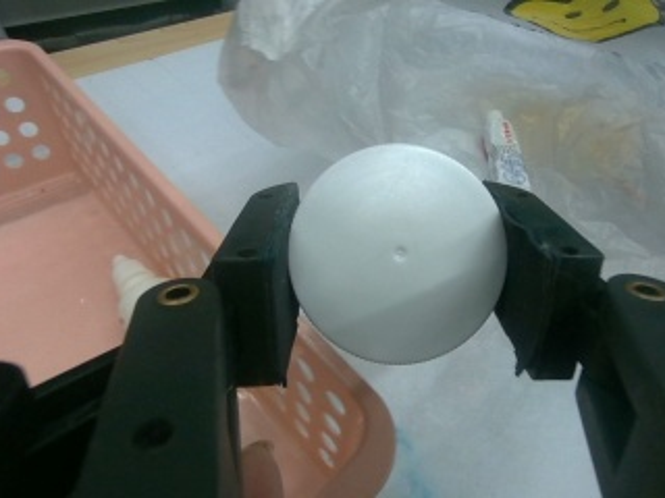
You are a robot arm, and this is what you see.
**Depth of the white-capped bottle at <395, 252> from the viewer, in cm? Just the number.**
7.5

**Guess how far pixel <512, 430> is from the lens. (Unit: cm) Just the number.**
20.1

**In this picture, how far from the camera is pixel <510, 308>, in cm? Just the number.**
7.6

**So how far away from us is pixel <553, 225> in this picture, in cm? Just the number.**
7.1

